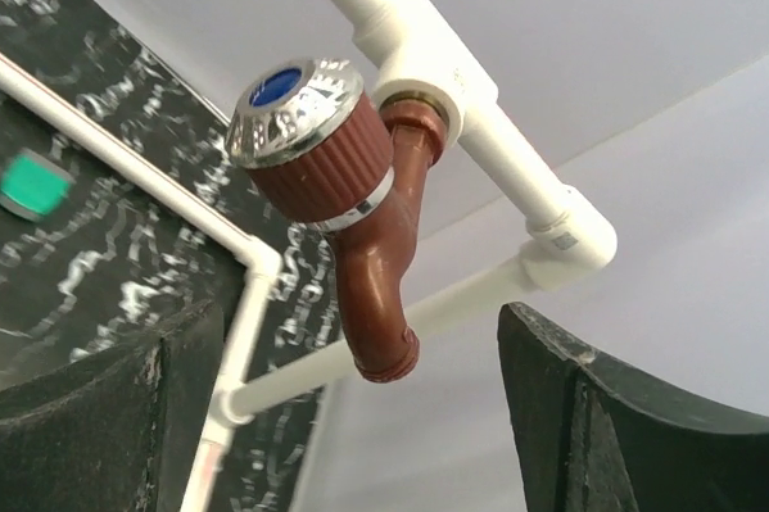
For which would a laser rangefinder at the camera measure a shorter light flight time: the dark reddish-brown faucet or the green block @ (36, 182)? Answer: the dark reddish-brown faucet
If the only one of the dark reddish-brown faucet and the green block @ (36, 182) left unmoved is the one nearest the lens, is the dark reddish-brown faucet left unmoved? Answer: yes
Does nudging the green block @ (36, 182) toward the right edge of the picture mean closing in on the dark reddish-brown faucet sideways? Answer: yes
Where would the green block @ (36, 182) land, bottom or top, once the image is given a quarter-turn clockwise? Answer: top
